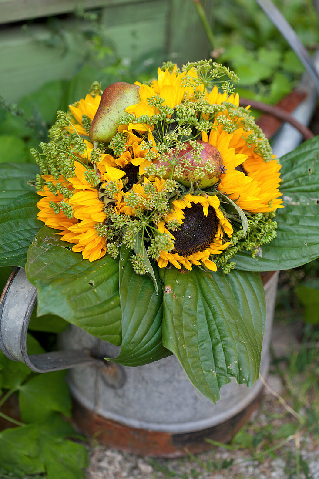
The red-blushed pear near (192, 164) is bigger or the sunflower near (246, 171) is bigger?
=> The sunflower
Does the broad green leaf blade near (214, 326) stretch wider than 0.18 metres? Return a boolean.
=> False
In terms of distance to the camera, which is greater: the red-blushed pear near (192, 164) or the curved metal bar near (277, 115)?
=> The curved metal bar
